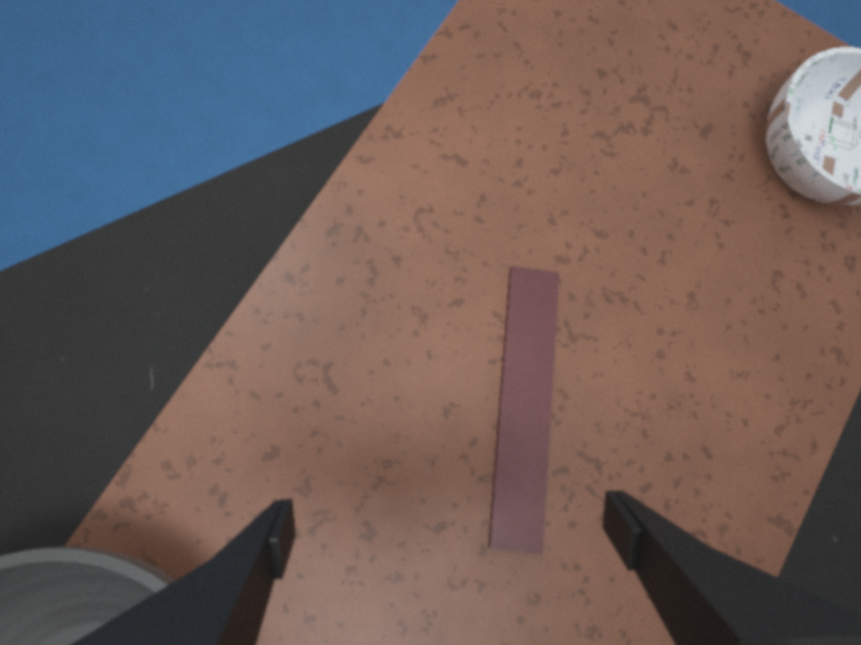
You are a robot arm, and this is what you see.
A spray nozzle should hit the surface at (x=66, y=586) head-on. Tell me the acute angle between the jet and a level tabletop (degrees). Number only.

52

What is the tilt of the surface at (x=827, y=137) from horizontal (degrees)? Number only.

0

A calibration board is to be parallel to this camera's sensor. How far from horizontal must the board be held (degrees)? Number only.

17

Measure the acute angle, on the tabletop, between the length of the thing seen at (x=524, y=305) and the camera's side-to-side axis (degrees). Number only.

84

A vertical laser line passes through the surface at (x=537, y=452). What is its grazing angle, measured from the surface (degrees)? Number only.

90

